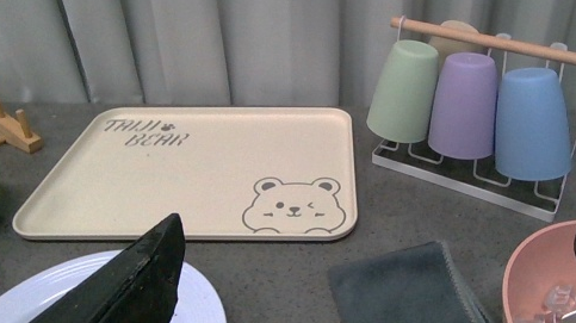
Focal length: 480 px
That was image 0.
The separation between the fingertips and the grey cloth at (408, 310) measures 0.360 metres.
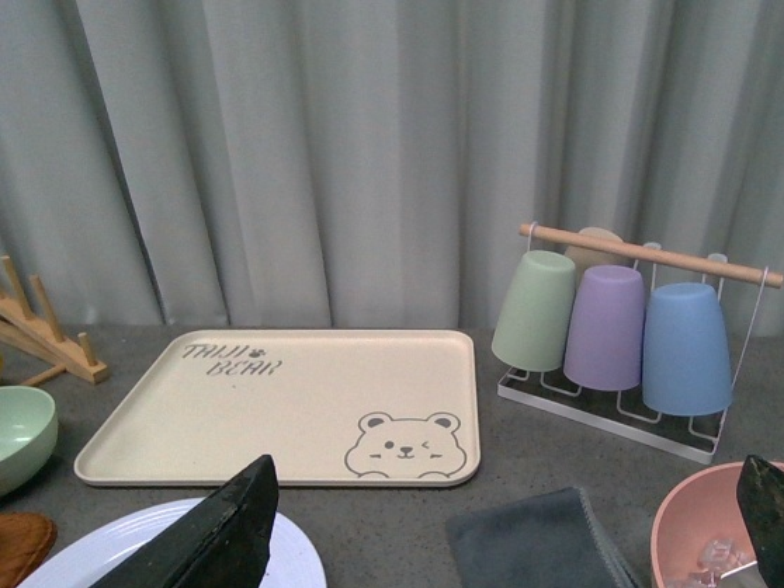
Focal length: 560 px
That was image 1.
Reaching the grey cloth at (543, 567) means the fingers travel 0.062 metres right, 0.290 metres down and 0.206 metres forward.
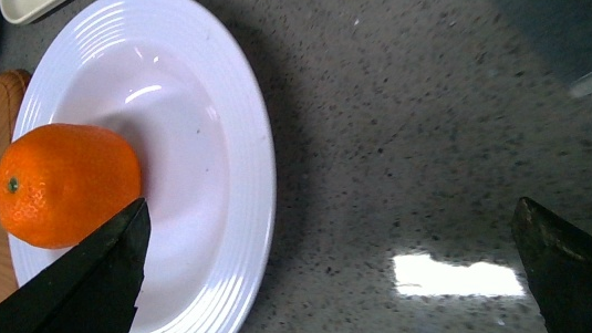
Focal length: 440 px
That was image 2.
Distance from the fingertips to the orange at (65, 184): 0.170 metres.
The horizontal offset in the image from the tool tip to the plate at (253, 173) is 0.023 metres left.
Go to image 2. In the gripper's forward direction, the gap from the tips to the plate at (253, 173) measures 0.081 metres.
